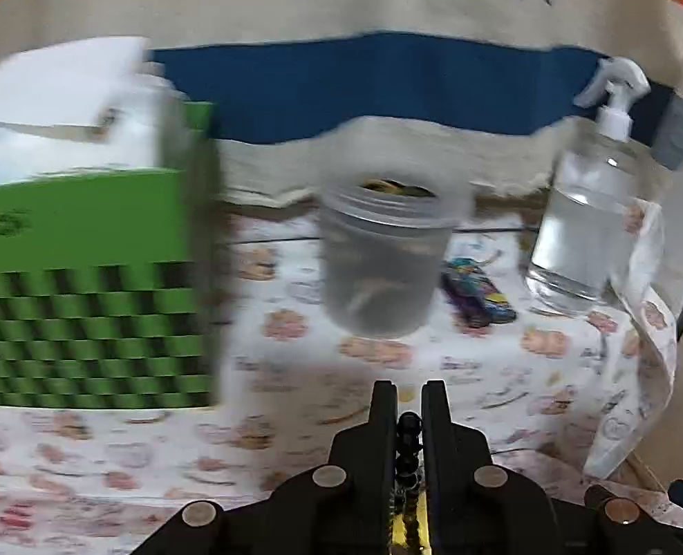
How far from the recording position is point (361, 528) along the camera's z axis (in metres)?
0.070

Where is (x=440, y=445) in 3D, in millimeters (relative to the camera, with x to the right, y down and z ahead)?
(22, 39, 90)

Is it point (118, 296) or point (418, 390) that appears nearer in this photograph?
point (118, 296)

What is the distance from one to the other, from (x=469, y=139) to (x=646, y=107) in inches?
5.88

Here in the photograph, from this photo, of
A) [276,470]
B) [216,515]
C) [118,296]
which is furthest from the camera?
[276,470]

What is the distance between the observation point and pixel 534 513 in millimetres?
62

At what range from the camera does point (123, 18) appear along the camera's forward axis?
8.54 inches

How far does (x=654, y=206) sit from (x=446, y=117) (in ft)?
0.667

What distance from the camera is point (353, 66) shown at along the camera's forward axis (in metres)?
0.257

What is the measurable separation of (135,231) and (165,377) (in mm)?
81

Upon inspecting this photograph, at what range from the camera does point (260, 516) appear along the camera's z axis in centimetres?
7.4

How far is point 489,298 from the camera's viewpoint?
31.0cm

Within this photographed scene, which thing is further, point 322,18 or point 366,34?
point 366,34

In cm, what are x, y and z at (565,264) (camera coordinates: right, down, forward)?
(19.3, -1.2, 33.3)

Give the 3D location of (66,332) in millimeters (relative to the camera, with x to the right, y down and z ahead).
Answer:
(-134, 25, 172)

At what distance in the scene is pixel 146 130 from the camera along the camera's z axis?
0.162 metres

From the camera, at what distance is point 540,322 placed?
29.9cm

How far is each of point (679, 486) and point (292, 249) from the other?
35.5 cm

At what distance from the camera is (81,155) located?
15.6 cm

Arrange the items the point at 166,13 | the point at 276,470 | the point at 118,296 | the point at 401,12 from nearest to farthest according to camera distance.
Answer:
the point at 118,296 → the point at 166,13 → the point at 401,12 → the point at 276,470

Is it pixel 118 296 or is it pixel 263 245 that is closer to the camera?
pixel 118 296

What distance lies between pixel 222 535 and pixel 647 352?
40.7cm

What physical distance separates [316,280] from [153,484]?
21.4 centimetres
